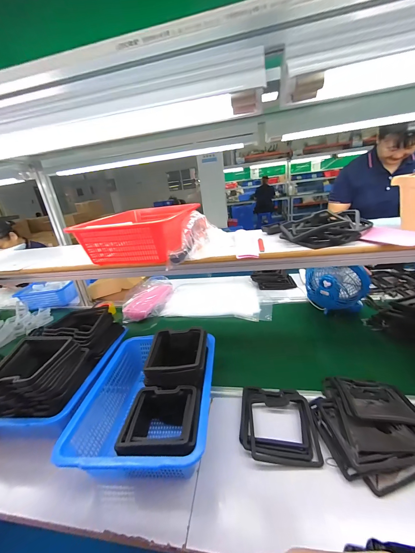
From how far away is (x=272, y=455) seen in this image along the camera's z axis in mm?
495

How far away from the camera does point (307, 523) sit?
0.423 meters

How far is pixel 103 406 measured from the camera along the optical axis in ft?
1.989

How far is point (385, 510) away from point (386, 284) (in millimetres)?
949

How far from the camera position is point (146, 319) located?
110.1 centimetres

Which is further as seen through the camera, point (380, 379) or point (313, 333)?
point (313, 333)

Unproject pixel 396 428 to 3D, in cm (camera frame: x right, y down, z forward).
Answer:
(40.0, 32.2, 49.7)

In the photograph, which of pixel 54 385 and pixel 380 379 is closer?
pixel 54 385

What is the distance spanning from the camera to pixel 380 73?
1.167 meters

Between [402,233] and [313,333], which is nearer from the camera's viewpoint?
[402,233]

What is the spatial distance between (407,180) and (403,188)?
0.020 m

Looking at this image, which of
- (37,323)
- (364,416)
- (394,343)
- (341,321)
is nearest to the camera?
(364,416)

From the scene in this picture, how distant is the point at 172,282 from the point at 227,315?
0.460 m

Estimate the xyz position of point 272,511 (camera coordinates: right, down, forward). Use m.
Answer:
(0.122, 0.440, 0.441)

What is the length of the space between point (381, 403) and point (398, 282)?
781mm

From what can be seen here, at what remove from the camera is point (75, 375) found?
0.615m

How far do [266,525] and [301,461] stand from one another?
126 millimetres

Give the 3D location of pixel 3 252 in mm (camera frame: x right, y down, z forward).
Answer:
(-853, -99, 985)

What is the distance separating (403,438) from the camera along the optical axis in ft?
1.548

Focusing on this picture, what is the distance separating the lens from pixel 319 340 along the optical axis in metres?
1.063

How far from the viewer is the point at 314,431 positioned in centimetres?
52.6

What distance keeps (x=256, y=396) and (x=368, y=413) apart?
9.81 inches

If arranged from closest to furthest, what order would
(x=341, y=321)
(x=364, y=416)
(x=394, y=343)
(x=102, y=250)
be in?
(x=364, y=416)
(x=102, y=250)
(x=394, y=343)
(x=341, y=321)
